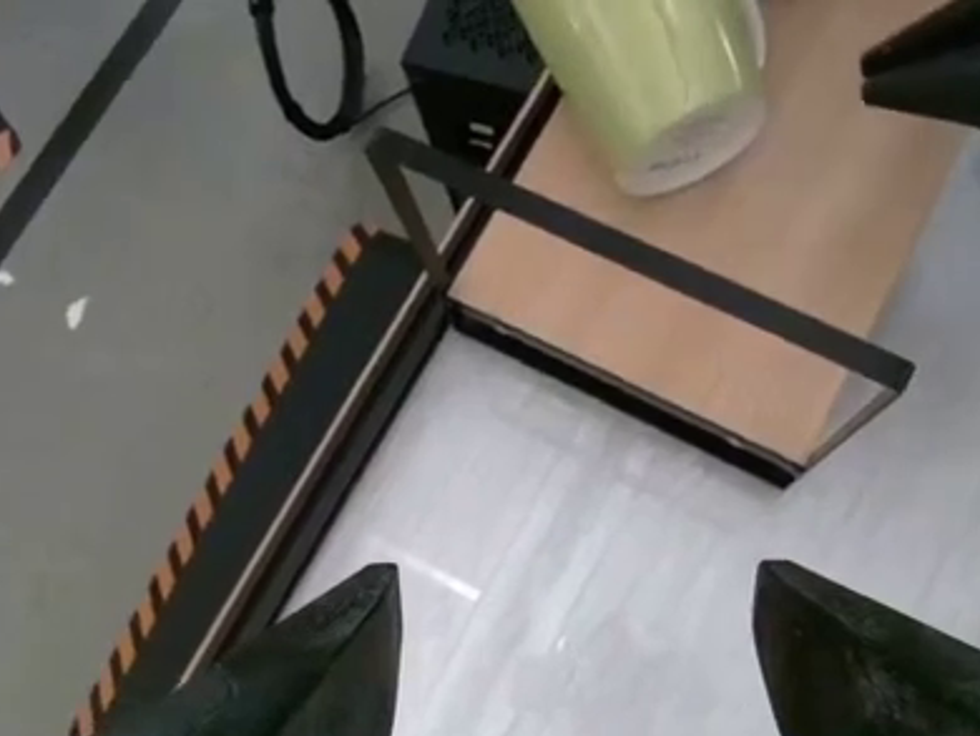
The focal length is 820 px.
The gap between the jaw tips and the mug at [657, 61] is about 316 millimetres.
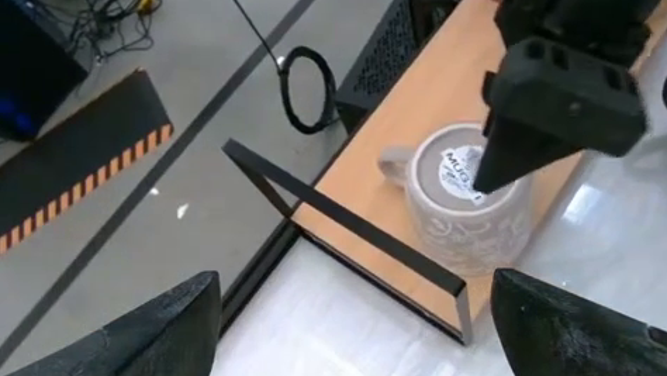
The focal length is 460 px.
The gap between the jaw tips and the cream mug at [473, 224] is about 231 millimetres.
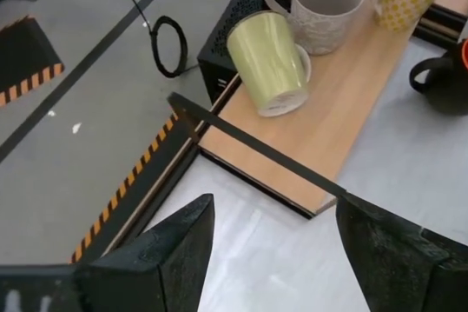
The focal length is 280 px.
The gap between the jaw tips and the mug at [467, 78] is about 423 millimetres.
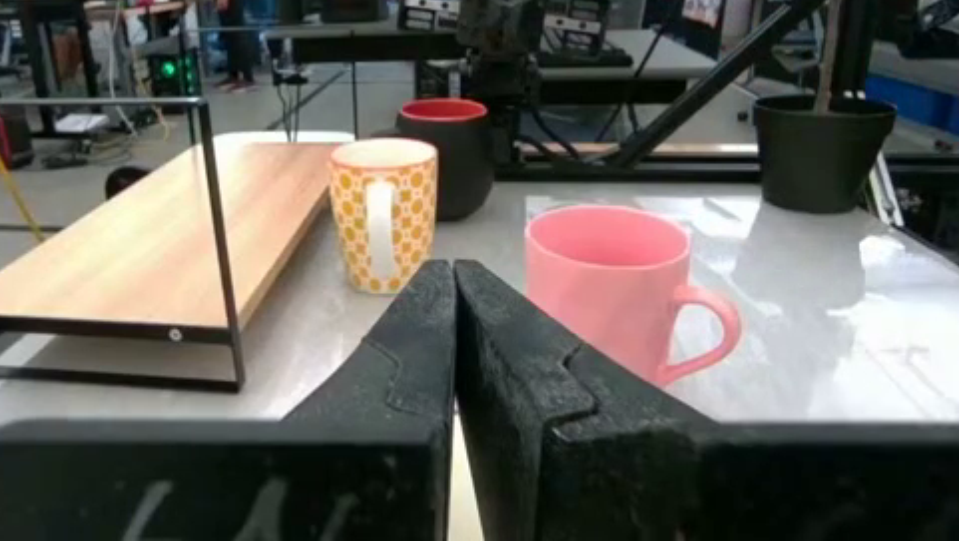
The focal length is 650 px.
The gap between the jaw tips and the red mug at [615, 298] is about 248 millimetres.
